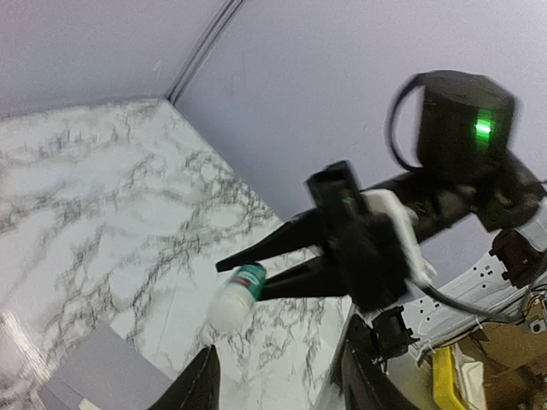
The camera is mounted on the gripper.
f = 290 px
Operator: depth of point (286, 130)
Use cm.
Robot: 66.6
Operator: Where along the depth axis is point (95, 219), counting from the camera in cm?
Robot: 36.3
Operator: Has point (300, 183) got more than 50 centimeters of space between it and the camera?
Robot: yes
